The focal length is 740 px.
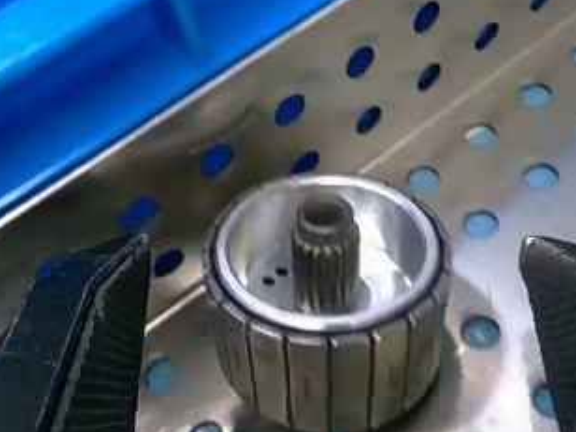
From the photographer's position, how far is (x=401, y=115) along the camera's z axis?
5.56 inches

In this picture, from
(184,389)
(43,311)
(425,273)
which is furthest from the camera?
(184,389)

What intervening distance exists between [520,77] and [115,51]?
3.37 inches

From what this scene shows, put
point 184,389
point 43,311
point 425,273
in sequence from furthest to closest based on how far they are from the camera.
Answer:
point 184,389 → point 425,273 → point 43,311

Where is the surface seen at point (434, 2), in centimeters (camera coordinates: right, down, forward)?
(2.6, -3.7, 12.8)

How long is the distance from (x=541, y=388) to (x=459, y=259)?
2.6 centimetres

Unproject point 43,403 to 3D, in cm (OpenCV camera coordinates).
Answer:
(-2.1, 1.6, 6.4)

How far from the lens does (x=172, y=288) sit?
130 millimetres

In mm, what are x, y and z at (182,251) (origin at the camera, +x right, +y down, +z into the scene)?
(-18, 6, 125)

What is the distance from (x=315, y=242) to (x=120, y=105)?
0.113ft

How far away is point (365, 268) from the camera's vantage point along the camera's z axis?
0.106 meters

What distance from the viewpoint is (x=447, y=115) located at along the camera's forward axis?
14.8cm

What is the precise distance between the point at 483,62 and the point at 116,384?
99 mm

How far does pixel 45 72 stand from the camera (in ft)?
0.328

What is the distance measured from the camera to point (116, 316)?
0.090 metres

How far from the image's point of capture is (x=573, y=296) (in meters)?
0.093

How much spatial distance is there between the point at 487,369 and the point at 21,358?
0.245 feet

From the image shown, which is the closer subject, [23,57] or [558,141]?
[23,57]

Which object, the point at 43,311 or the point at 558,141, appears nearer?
the point at 43,311

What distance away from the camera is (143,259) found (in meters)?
0.101

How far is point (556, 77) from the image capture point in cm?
14.9

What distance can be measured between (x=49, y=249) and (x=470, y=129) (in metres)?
0.085

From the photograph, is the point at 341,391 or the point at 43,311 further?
the point at 341,391
